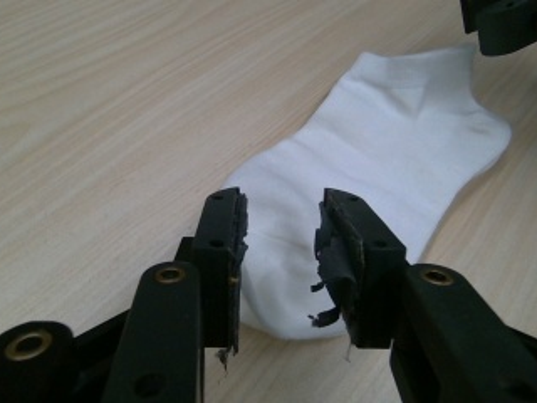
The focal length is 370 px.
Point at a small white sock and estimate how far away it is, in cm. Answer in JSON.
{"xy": [400, 138], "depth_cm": 20.0}
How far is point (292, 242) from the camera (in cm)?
15.1
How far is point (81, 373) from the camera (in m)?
0.063
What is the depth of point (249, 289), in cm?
13.2
